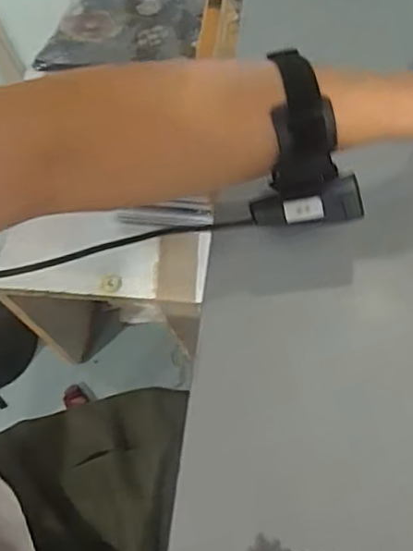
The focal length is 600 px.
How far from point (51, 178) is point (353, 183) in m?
0.175

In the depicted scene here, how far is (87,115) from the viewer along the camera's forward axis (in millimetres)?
323

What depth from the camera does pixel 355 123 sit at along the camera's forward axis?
34.6 centimetres

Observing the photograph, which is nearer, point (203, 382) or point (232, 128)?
point (232, 128)

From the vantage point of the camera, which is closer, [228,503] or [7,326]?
[228,503]

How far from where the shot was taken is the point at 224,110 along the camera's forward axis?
33.9 centimetres

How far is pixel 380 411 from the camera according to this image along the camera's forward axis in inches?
16.40

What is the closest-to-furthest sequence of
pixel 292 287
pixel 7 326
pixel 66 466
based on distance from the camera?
pixel 292 287
pixel 66 466
pixel 7 326

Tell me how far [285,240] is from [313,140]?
0.272 feet

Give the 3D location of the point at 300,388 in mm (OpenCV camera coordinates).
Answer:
(68, 80, 424)

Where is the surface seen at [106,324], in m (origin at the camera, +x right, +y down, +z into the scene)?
(-0.179, 0.092, 1.196)

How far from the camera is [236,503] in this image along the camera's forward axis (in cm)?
42.4

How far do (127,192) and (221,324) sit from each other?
11.6cm

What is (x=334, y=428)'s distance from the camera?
1.382ft

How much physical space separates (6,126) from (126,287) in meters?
0.548

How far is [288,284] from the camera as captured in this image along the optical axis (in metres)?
0.414

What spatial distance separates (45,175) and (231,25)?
0.306 meters

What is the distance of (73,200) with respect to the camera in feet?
1.135

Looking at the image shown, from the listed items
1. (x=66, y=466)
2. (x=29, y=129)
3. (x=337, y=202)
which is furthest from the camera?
(x=66, y=466)

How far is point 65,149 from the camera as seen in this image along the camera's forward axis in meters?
0.326

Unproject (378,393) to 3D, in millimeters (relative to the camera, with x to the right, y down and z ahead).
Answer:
(123, 84, 417)

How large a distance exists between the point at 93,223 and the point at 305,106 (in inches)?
23.28

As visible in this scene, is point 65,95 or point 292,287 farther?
point 292,287
